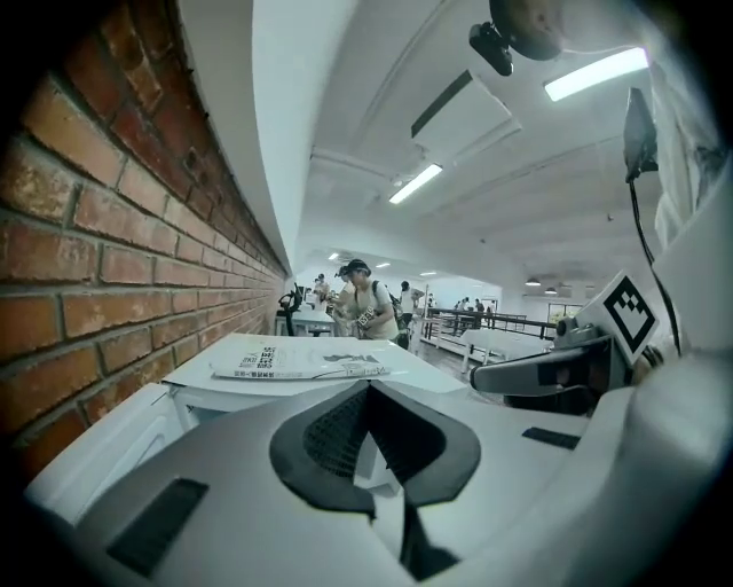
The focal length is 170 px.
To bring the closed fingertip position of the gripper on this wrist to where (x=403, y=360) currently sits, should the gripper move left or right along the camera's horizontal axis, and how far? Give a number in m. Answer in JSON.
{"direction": "right", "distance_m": 0.067}

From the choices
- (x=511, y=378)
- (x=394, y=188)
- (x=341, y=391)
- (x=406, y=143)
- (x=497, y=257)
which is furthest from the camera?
(x=497, y=257)

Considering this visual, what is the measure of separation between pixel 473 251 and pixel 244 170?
4546 millimetres

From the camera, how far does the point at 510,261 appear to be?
4.026 meters

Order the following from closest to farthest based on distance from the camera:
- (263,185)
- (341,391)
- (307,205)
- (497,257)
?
(341,391) → (263,185) → (307,205) → (497,257)

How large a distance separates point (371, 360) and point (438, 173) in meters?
2.597

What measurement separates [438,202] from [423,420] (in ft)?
11.062

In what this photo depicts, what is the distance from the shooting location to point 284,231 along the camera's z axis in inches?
39.60

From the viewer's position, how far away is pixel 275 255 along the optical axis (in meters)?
1.539

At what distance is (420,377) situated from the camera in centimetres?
26.2

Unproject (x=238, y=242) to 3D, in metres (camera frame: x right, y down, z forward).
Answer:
(-0.527, -0.219, 0.605)

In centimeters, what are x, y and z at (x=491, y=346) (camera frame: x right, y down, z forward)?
(193.4, 79.6, 227.0)

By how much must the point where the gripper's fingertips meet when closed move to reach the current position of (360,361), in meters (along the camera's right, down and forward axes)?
(-0.019, 0.063, 0.182)

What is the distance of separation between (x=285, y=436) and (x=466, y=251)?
4520mm

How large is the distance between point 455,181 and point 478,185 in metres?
0.360

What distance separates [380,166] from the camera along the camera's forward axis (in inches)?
80.16

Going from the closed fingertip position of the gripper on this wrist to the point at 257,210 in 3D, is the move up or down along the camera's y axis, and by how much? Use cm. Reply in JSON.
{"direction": "up", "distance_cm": 39.3}

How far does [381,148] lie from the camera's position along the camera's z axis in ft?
5.599

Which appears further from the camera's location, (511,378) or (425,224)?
(425,224)

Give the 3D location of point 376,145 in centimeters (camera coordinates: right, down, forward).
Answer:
(11.6, -177.1, 166.0)

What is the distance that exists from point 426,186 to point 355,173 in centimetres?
109.7

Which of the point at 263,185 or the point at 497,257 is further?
the point at 497,257

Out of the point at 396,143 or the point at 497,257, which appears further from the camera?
the point at 497,257

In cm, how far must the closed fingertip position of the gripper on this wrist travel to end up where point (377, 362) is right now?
19.7

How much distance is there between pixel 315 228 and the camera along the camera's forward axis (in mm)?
3100

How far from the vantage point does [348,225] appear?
3.201m

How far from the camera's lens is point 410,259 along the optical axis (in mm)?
3566
